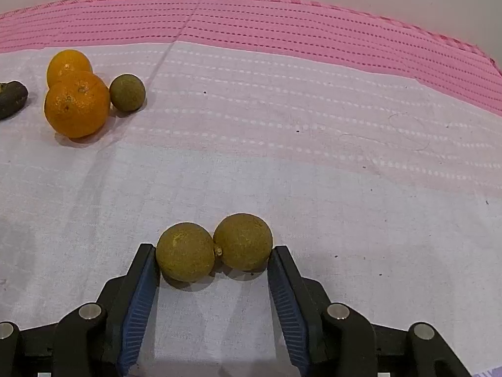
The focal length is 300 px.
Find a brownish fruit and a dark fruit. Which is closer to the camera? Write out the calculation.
Brownish fruit: at (243, 236), depth ≈ 11.0 cm
Dark fruit: at (8, 96), depth ≈ 18.2 cm
Comparison: 11.0 < 18.2
Answer: brownish fruit
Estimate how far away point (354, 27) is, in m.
0.29
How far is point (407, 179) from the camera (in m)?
0.16
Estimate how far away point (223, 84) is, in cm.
20.9
